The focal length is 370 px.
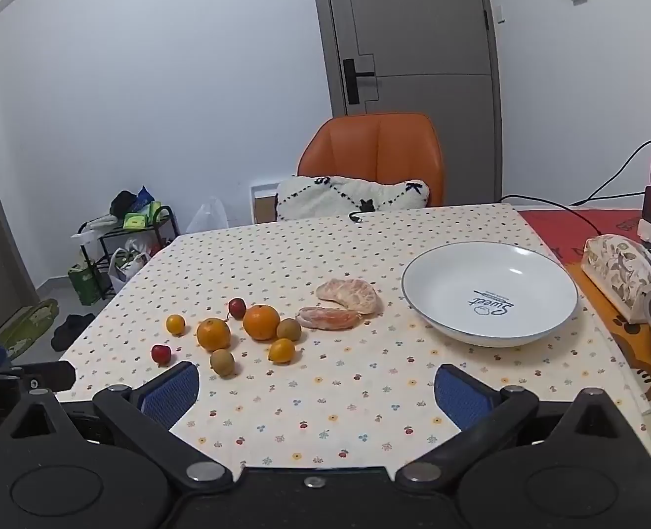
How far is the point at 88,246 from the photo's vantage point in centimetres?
206.6

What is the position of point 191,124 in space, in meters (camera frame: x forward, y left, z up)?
(1.849, 0.737, 0.782)

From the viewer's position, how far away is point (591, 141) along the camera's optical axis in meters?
0.94

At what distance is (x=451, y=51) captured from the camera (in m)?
1.58

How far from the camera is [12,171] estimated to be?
6.465 ft

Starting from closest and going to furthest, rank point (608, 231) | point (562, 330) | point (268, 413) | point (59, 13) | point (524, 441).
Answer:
point (524, 441)
point (268, 413)
point (562, 330)
point (608, 231)
point (59, 13)

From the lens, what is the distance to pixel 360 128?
115.1cm

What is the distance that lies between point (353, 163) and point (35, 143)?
7.526 ft

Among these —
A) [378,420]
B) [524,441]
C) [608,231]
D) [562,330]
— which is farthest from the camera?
[608,231]

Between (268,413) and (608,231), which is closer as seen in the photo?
(268,413)

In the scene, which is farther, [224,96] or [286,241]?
[224,96]

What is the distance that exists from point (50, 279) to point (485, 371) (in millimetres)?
3161

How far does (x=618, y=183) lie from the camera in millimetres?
841

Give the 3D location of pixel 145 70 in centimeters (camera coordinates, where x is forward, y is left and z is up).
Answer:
(169.7, 100.3, 111.0)

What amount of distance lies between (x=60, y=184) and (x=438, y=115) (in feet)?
8.00

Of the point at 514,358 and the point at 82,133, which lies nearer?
the point at 514,358

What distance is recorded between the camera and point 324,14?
1.54 meters

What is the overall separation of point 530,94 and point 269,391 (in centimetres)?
162.6

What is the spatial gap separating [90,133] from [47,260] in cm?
116.2

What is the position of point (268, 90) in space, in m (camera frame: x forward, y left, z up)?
(1.754, 0.288, 0.910)

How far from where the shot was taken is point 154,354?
38.4cm

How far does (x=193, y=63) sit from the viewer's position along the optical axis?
168.5cm

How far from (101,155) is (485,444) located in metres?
2.46
